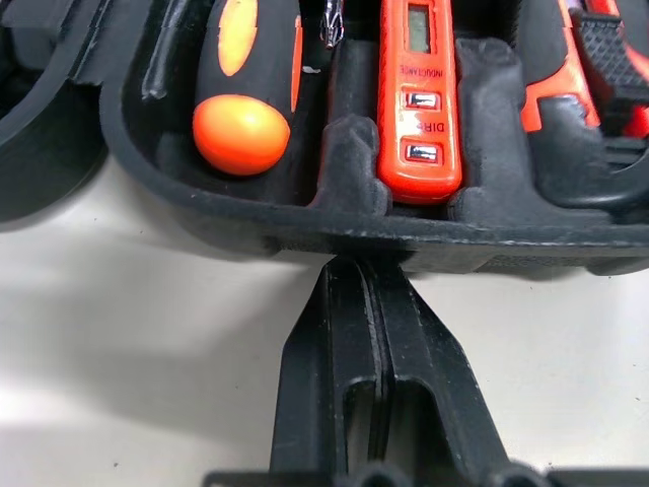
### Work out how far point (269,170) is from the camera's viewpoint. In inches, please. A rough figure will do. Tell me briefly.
Depth: 4 in.

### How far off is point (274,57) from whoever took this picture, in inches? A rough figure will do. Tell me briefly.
Roughly 4 in.

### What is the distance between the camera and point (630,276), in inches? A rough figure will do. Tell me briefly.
Point (630,276) sits about 4 in away.

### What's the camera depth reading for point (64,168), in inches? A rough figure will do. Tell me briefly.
Point (64,168) sits about 4 in away.

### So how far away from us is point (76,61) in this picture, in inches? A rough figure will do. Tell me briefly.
Depth: 4 in.

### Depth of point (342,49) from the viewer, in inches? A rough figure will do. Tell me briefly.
About 4 in.

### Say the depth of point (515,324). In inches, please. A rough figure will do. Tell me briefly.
Depth: 4 in.

